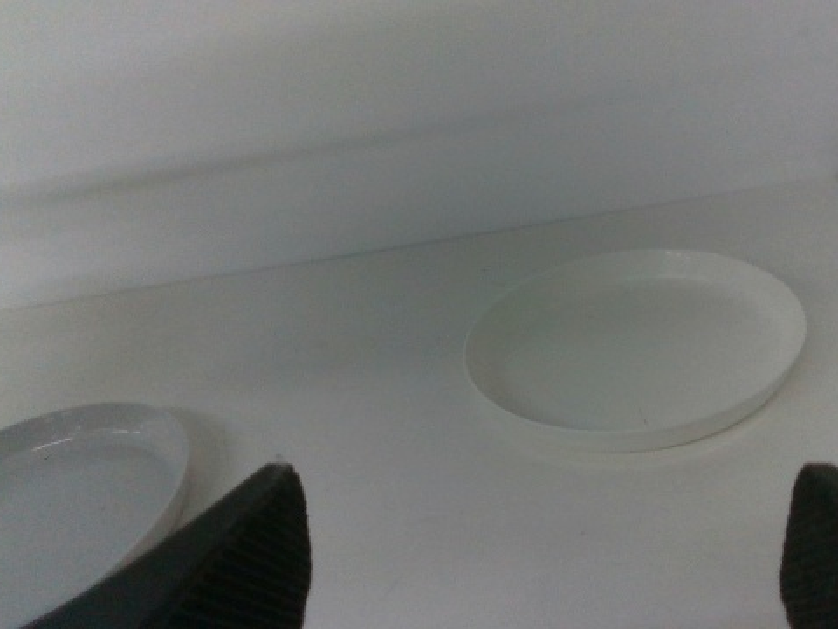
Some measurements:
the white bowl seen at (638, 343) camera depth: 45.0 centimetres
the white bowl seen at (638, 343) horizontal side vs hand: right
